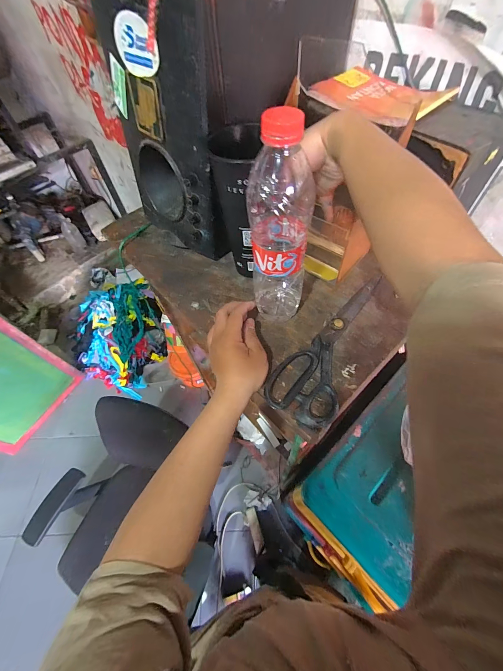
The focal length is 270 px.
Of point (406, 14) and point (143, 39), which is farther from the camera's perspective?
point (406, 14)

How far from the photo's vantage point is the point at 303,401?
311mm

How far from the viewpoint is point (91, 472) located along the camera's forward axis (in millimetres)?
1266

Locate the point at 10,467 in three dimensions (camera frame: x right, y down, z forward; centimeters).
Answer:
(-114.2, 62.4, 130.0)

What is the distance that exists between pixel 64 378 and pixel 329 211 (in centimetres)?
156.7

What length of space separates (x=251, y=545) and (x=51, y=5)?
85.77 inches

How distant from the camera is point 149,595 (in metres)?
0.216

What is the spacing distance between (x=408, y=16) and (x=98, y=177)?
1894 mm

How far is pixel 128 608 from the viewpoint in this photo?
0.672 ft

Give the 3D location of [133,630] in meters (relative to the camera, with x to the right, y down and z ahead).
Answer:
(-0.083, 0.208, 0.193)

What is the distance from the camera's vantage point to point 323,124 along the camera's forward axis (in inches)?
11.22

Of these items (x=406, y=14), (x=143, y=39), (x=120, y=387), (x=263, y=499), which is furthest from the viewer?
(x=120, y=387)

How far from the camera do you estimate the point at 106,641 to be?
187 millimetres

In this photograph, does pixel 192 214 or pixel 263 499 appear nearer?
pixel 192 214

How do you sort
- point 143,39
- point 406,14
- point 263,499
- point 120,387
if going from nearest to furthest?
point 143,39 → point 406,14 → point 263,499 → point 120,387

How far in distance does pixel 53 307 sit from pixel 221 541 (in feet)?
5.538

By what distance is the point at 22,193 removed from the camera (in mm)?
1810

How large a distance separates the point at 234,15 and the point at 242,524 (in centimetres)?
140.3

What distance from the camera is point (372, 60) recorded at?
40.4cm

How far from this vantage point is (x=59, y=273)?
5.848 ft

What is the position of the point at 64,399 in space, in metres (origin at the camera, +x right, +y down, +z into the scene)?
(-0.999, 0.344, 1.467)

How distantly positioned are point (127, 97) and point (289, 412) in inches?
17.59

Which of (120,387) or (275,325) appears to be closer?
(275,325)
